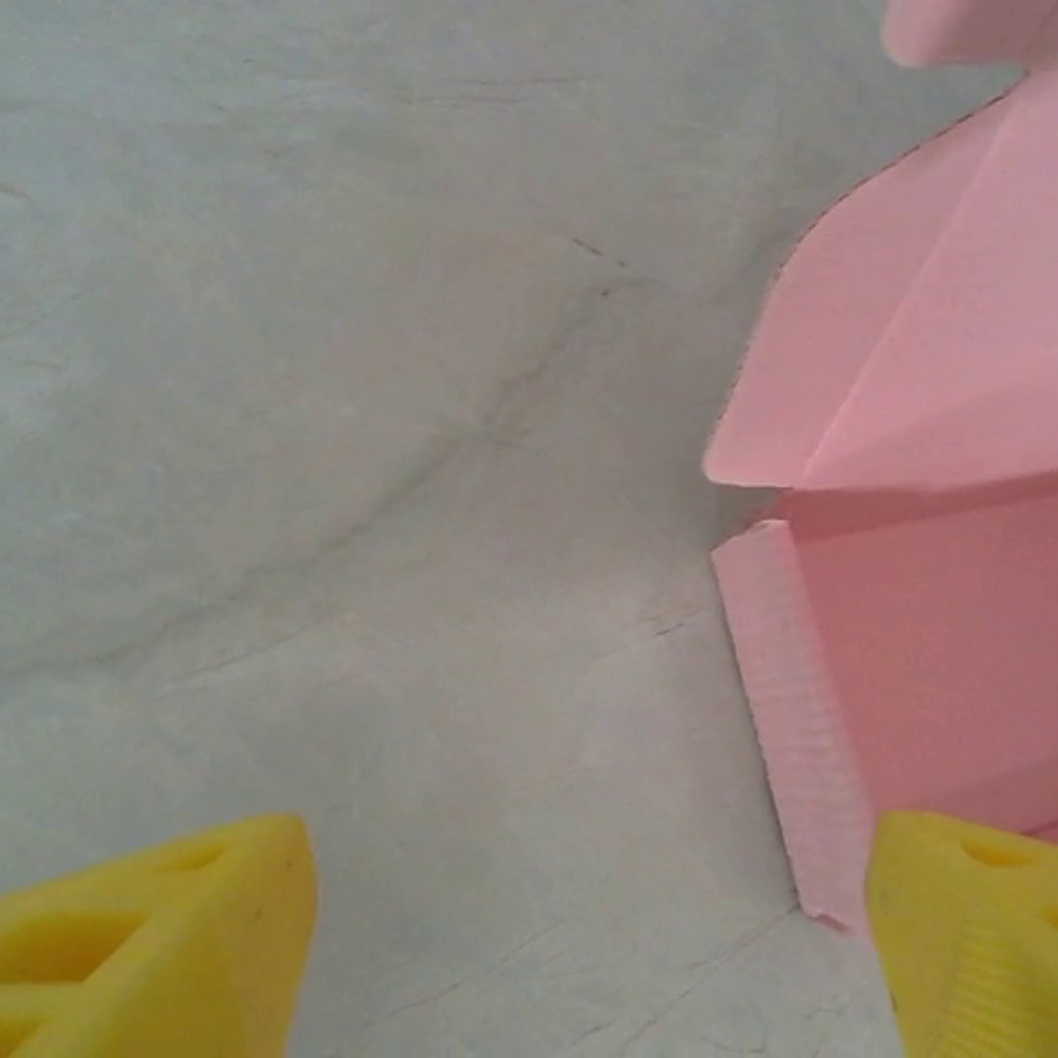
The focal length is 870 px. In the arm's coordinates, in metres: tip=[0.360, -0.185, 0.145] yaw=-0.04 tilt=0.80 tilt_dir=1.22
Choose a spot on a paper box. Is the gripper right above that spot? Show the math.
Paper box: at (1003, 618)
Spot straight below the gripper: (429, 826)
Offset right in the image ≈ 0.174 m
Offset up in the image ≈ 0.059 m
Image right, in the arm's axes = (cos(yaw), sin(yaw)) = (cos(-0.04), sin(-0.04)) = (0.999, -0.040)
Image up, in the arm's axes = (-sin(yaw), cos(yaw)) = (0.040, 0.999)
Move = offset right × image right + offset up × image up = 0.174 × (0.999, -0.040) + 0.059 × (0.040, 0.999) = (0.176, 0.052) m
New position = tip + move = (0.360, -0.185) + (0.176, 0.052) = (0.536, -0.133) m
Length of the move = √(0.176² + 0.052²) = 0.184 m
Lined up (within 0.02 m)? 0.184 ≥ 0.02, so no
